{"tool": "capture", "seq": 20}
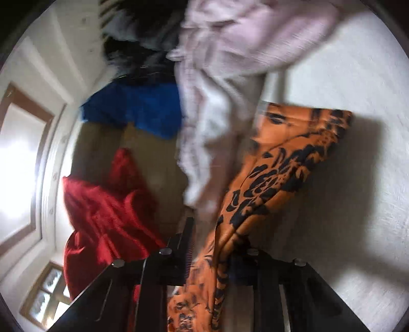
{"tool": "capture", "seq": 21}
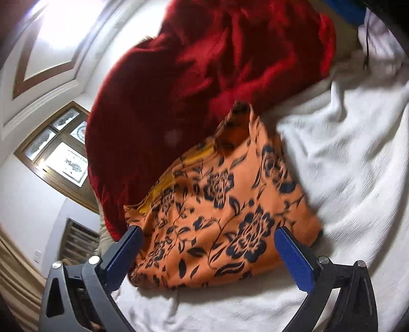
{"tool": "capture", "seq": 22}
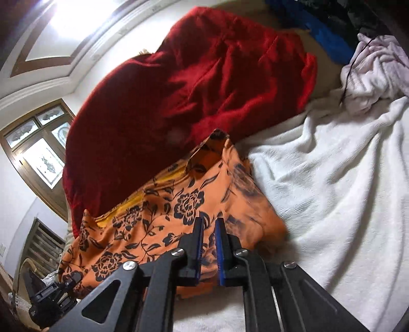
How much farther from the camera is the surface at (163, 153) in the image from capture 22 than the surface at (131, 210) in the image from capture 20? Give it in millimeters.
130 millimeters
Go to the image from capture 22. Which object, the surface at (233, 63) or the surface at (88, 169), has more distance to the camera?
the surface at (88, 169)
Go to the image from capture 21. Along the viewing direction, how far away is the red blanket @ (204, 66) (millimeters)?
278 millimeters
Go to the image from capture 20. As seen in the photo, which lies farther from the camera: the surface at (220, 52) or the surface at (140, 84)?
the surface at (140, 84)
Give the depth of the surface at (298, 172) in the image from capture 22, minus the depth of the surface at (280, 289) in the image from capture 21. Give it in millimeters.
62 millimeters
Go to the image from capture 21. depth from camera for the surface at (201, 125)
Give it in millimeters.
316 millimeters
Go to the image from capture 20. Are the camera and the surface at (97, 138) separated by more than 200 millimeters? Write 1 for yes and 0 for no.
1
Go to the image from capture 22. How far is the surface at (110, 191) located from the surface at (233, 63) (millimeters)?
467 millimeters
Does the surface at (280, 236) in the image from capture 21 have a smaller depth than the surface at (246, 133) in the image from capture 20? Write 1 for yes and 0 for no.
1
